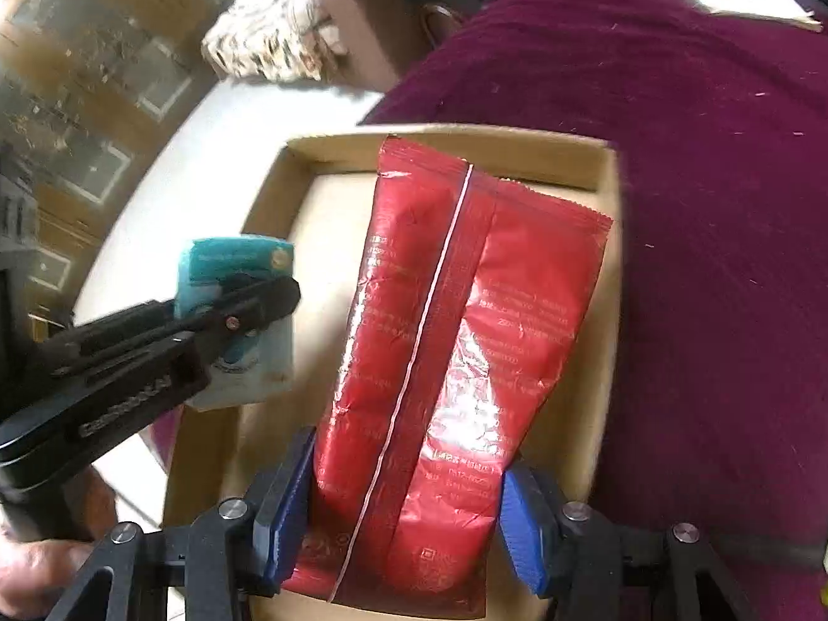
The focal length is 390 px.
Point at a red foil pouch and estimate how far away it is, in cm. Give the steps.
Location: (478, 272)
Edge pixels: (340, 364), (536, 410)
Size in the image = √((536 - 340)² + (410 - 364)²) = 201 px
Actual size ≈ 5.0 cm
Distance from the camera = focal length · actual size / size in the image = 390 · 5.0 / 201 = 9.7 cm
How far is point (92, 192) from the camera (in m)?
1.974
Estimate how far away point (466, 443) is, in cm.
9.4
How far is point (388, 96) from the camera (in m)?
0.265
